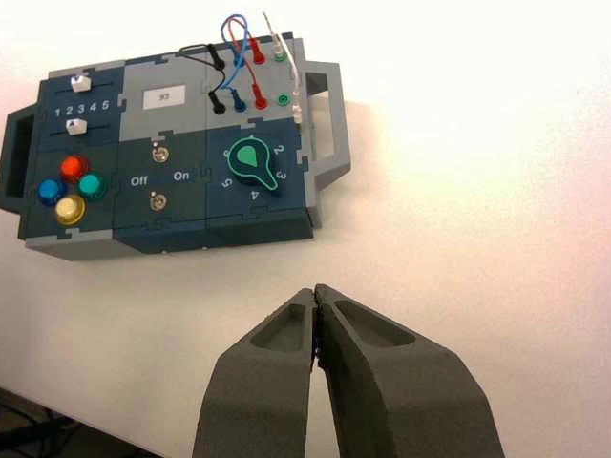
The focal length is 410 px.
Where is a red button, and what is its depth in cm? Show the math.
Position in the image: (75, 164)
Edge pixels: (62, 179), (84, 157)
Size in the image = sqrt((84 - 62)**2 + (179 - 157)**2) = 31 px
Actual size ~ 3.3 cm
Depth = focal length * actual size / size in the image = 410 * 3.3 / 31 = 43.6 cm
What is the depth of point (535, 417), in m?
0.385
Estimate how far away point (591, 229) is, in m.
0.420
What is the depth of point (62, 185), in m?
0.440
